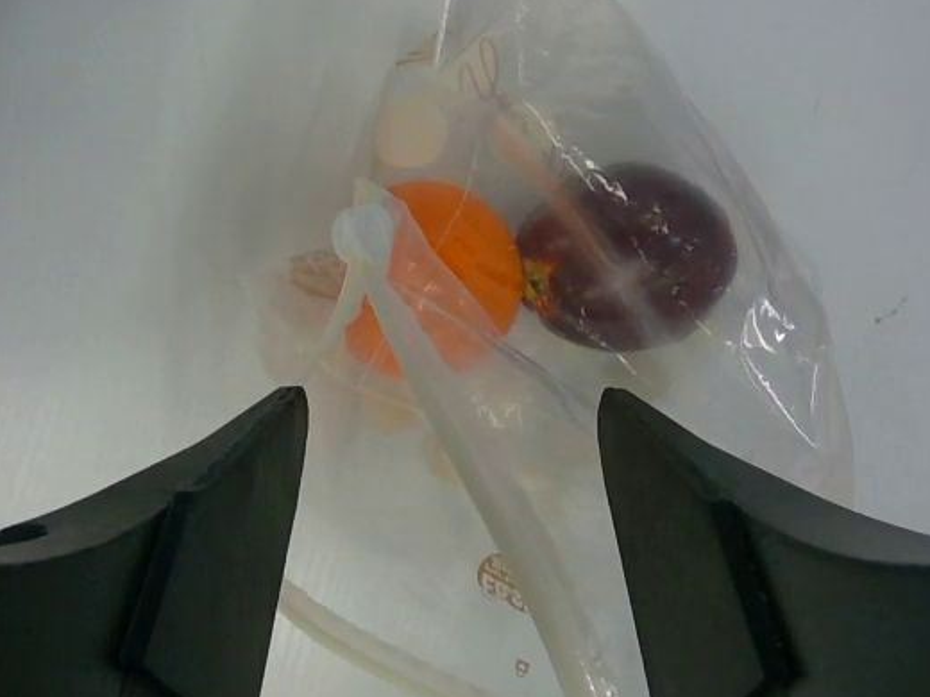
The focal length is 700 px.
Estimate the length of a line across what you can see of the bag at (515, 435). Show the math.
Physical span ~ 29.6 cm
Endpoints: (364, 666), (713, 136)
Apparent span = sqrt((713 - 364)**2 + (666 - 136)**2) = 635 px
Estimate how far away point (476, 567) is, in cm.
31.9
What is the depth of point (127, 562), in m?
0.07
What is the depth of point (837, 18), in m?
0.35
